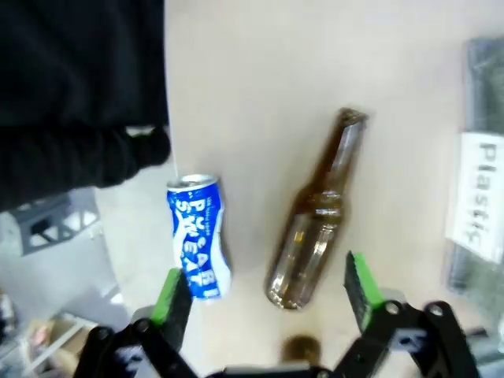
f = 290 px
> Does a 0.04 m opening suffice to grasp the blue can across its width?
no
